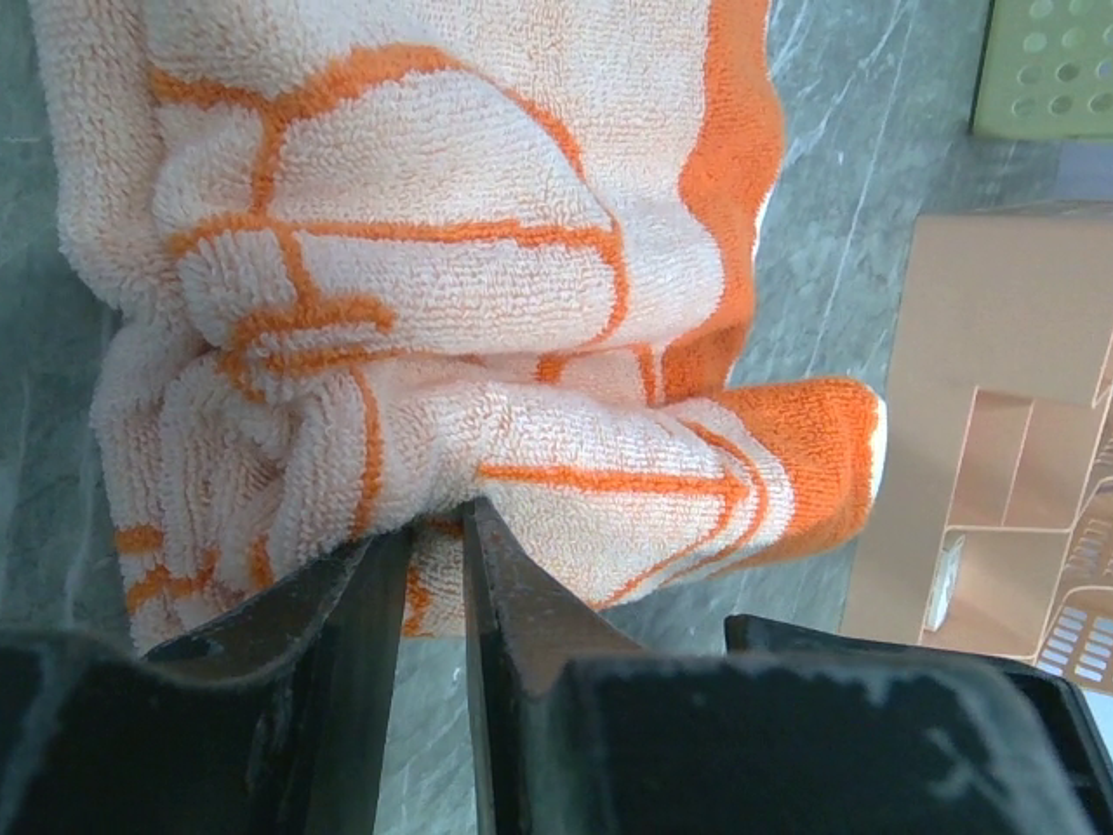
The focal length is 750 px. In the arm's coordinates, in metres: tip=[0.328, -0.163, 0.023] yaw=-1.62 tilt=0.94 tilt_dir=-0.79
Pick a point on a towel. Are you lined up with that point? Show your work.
Towel: pixel (413, 204)
Where the gripper would land, going straight down: (363, 482)
Error right in the image ~ -0.005 m (measured parallel to the ground, though from here the point appears right of the landing spot)
Error up in the image ~ 0.058 m
Image right, in the arm's axes = (cos(yaw), sin(yaw)) = (cos(-1.62), sin(-1.62)) = (-0.049, -0.999)
Image up, in the arm's axes = (-sin(yaw), cos(yaw)) = (0.999, -0.049)
Move = error right * image right + error up * image up = -0.005 * (-0.049, -0.999) + 0.058 * (0.999, -0.049) = (0.058, 0.002) m
New position = tip + move = (0.328, -0.163) + (0.058, 0.002) = (0.386, -0.161) m
Distance to move = sqrt(0.058**2 + 0.002**2) = 0.058 m
Lined up (within 0.02 m)? 0.058 >= 0.02, so no
